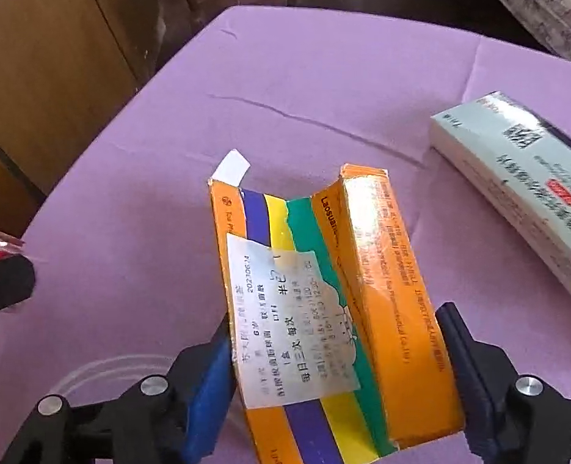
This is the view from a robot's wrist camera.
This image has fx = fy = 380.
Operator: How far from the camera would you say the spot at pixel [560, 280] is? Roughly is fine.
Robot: Maybe 4 inches.
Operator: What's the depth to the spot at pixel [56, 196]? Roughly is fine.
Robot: The depth is 9 inches.
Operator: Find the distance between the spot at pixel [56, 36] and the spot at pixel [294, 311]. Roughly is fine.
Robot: That's roughly 32 inches.
